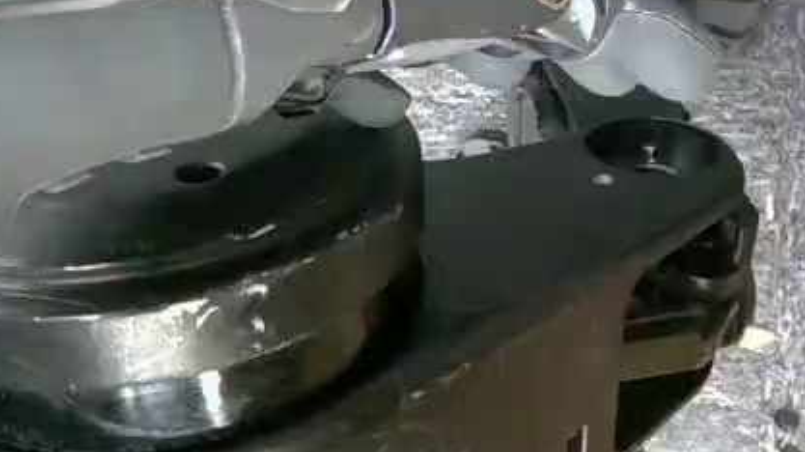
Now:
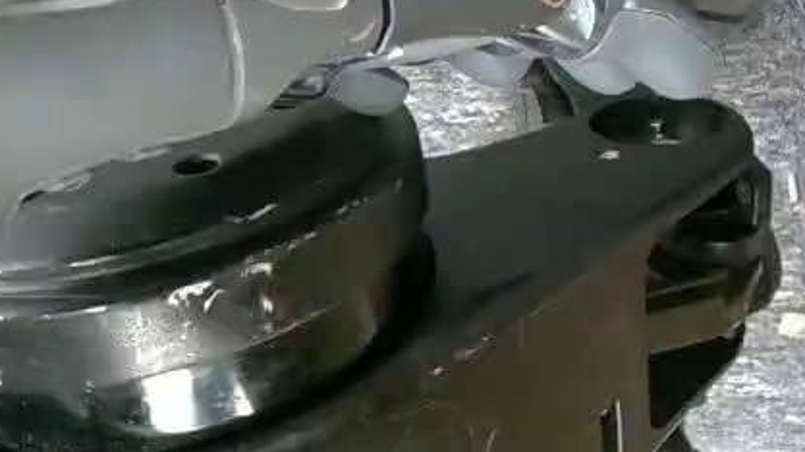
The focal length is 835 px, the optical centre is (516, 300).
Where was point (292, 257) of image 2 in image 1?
[288, 281]
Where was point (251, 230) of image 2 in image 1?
[250, 249]
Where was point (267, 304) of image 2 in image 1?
[259, 324]
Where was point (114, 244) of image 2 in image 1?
[112, 250]
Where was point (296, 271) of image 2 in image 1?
[290, 294]
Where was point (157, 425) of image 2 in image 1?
[135, 427]
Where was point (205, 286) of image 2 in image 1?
[200, 304]
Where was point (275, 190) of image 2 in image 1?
[276, 209]
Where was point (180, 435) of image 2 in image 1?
[158, 440]
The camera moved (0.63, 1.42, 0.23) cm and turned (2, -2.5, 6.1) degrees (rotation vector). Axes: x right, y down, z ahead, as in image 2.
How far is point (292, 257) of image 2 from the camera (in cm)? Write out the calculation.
Match in image 1: (288, 281)
Lens distortion: small
Without the rotation = (288, 281) rotated by (-2, 2.5, -6.1) degrees = (327, 332)
Parallax in y = 332 - 257 = 75 px
Pixels from centre = 332 - 300 = 32 px
Depth = (focal length * move down - pixels from centre * move ahead) / parallax = (835 * 1.42 - 32 * 0.23) / 75 = (1185.7 - 7.36) / 75 = 1178.34 / 75 = 15.7 cm
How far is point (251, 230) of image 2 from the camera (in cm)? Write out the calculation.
Match in image 1: (250, 249)
Lens distortion: small
Without the rotation = (250, 249) rotated by (-2, 2.5, -6.1) degrees = (287, 305)
Parallax in y = 305 - 230 = 75 px
Pixels from centre = 305 - 300 = 5 px
Depth = (focal length * move down - pixels from centre * move ahead) / parallax = (835 * 1.42 - 5 * 0.23) / 75 = (1185.7 - 1.15) / 75 = 1184.55 / 75 = 15.8 cm
